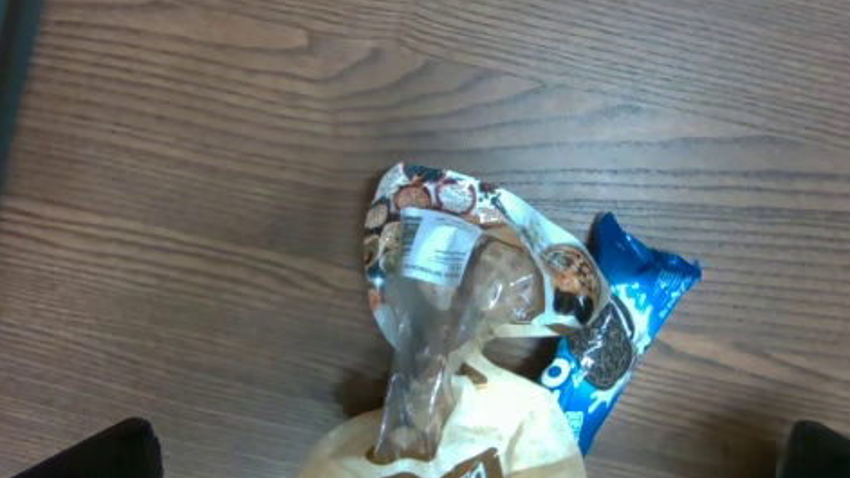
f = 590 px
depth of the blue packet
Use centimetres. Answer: 30 centimetres.
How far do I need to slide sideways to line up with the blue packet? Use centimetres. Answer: 10 centimetres to the right.
